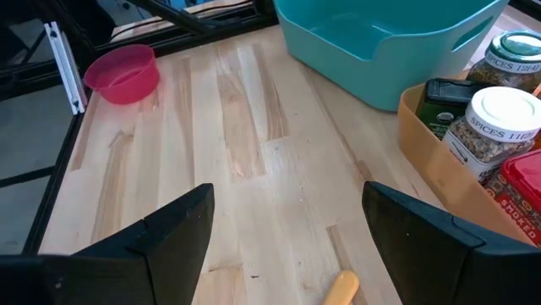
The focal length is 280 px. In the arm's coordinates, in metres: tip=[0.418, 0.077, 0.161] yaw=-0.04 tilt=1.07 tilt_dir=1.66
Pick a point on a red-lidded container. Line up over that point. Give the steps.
Red-lidded container: at (513, 185)
Spot straight below the gripper: (326, 295)
Error right in the picture ≈ 0.141 m
Error up in the picture ≈ 0.048 m
Picture right, in the arm's axes = (cos(yaw), sin(yaw)) = (cos(-0.04), sin(-0.04)) = (0.999, -0.040)
Picture up, in the arm's axes = (-sin(yaw), cos(yaw)) = (0.040, 0.999)
Move = error right × picture right + error up × picture up = 0.141 × (0.999, -0.040) + 0.048 × (0.040, 0.999) = (0.143, 0.042) m
Goal = tip + move = (0.418, 0.077) + (0.143, 0.042) = (0.561, 0.119) m
Length of the move = √(0.143² + 0.042²) = 0.149 m
Lined up before the move (within 0.02 m)? 0.149 ≥ 0.02, so no
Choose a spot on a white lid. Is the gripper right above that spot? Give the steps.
White lid: at (504, 108)
Spot straight below the gripper: (326, 295)
Error right in the picture ≈ 0.144 m
Error up in the picture ≈ 0.090 m
Picture right, in the arm's axes = (cos(yaw), sin(yaw)) = (cos(-0.04), sin(-0.04)) = (0.999, -0.040)
Picture up, in the arm's axes = (-sin(yaw), cos(yaw)) = (0.040, 0.999)
Move = error right × picture right + error up × picture up = 0.144 × (0.999, -0.040) + 0.090 × (0.040, 0.999) = (0.147, 0.084) m
Goal = tip + move = (0.418, 0.077) + (0.147, 0.084) = (0.565, 0.161) m
Length of the move = √(0.147² + 0.084²) = 0.169 m
Lined up (within 0.02 m)? 0.169 ≥ 0.02, so no
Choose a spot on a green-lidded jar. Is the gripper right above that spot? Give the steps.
Green-lidded jar: at (508, 68)
Spot straight below the gripper: (326, 295)
Error right in the picture ≈ 0.176 m
Error up in the picture ≈ 0.143 m
Picture right, in the arm's axes = (cos(yaw), sin(yaw)) = (cos(-0.04), sin(-0.04)) = (0.999, -0.040)
Picture up, in the arm's axes = (-sin(yaw), cos(yaw)) = (0.040, 0.999)
Move = error right × picture right + error up × picture up = 0.176 × (0.999, -0.040) + 0.143 × (0.040, 0.999) = (0.182, 0.136) m
Goal = tip + move = (0.418, 0.077) + (0.182, 0.136) = (0.600, 0.213) m
Length of the move = √(0.182² + 0.136²) = 0.227 m
Lined up (within 0.02 m)? 0.227 ≥ 0.02, so no
